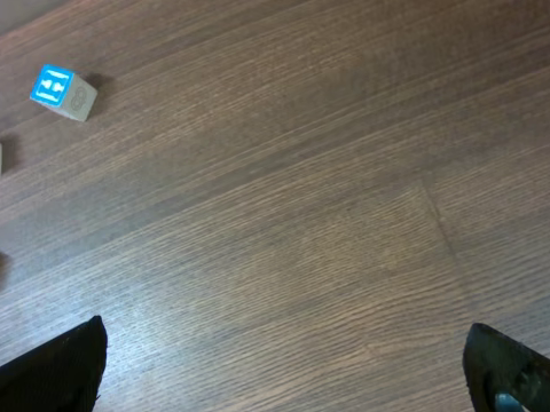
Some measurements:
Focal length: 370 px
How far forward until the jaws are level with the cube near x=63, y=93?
0.223m
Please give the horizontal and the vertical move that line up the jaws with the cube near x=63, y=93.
Left by 0.173m and up by 0.031m
